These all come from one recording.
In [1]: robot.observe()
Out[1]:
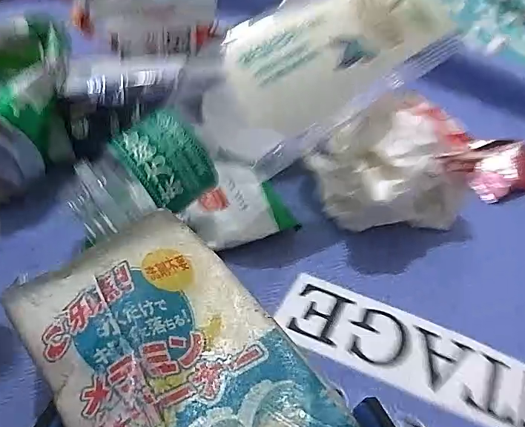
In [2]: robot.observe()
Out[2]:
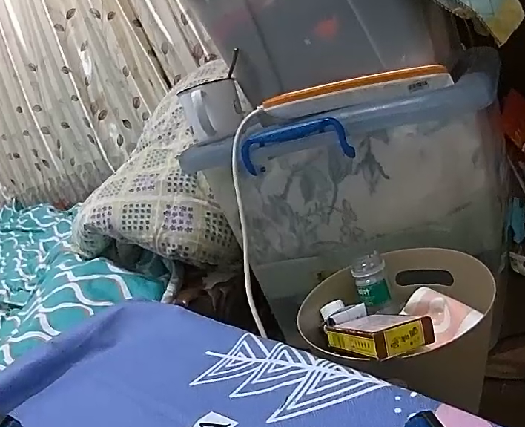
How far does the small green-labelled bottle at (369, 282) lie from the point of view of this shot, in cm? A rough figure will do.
The camera is separated from the small green-labelled bottle at (369, 282) by 53 centimeters.
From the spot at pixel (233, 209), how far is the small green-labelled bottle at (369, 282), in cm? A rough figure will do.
The small green-labelled bottle at (369, 282) lies at a distance from the spot at pixel (233, 209) of about 27 centimeters.
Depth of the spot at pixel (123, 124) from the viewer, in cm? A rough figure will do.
The estimated depth of the spot at pixel (123, 124) from the camera is 172 centimeters.
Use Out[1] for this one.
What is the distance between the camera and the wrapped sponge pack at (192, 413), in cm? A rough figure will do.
The distance from the camera to the wrapped sponge pack at (192, 413) is 9 centimeters.
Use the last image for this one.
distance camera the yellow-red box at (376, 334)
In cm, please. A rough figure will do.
The camera sees the yellow-red box at (376, 334) at a depth of 38 centimeters.
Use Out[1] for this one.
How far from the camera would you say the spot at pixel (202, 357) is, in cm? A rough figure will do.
The picture puts the spot at pixel (202, 357) at a depth of 10 centimeters.
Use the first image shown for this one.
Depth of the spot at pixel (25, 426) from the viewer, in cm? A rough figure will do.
Seen from the camera, the spot at pixel (25, 426) lies at a depth of 12 centimeters.
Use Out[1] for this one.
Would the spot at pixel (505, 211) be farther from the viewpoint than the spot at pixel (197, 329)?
Yes
